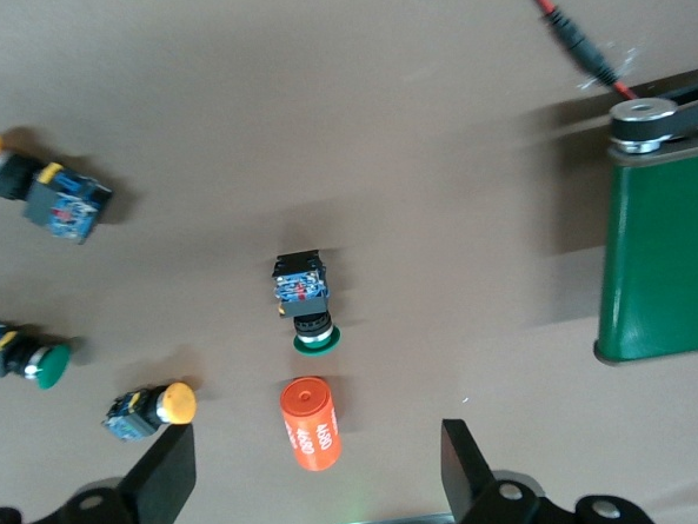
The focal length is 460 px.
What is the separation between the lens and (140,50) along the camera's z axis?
26.5cm

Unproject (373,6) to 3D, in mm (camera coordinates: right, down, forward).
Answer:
(14, -143, 254)

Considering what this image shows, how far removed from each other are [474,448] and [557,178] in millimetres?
240

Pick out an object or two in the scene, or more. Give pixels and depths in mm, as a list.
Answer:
- orange-capped button [151,409]: 410 mm
- green-capped button [306,298]: 335 mm

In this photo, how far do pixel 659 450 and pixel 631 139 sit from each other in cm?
42.4

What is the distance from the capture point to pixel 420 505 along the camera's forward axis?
55.3 cm

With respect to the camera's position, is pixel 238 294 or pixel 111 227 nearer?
pixel 111 227

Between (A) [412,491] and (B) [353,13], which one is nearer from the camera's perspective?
(B) [353,13]

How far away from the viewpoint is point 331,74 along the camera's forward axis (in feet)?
0.900

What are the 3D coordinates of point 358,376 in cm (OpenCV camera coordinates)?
(0.9, 10.6, 42.3)

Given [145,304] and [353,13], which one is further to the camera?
[145,304]

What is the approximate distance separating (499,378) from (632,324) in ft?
0.498

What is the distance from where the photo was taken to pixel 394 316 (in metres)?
0.382

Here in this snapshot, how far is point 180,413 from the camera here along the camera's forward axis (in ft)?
1.336

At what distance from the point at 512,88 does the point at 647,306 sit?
16.3cm

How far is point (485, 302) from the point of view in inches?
14.74

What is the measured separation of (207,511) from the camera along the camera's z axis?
0.555m

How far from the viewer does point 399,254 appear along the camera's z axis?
34.8 centimetres
